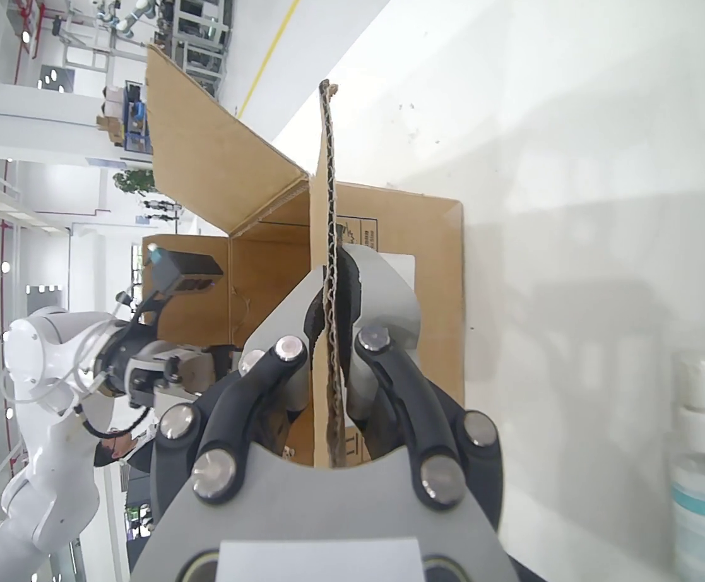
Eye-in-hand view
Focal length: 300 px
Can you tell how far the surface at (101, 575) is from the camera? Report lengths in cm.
490.9 centimetres

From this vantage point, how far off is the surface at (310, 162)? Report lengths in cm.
55.9 centimetres

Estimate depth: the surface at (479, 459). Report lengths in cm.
6.9 centimetres

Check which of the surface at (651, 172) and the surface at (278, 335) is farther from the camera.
the surface at (651, 172)

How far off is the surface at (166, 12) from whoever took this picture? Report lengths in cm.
359.0 centimetres

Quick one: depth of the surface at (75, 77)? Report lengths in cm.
434.1 centimetres

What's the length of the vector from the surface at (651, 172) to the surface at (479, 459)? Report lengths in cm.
20.7 centimetres

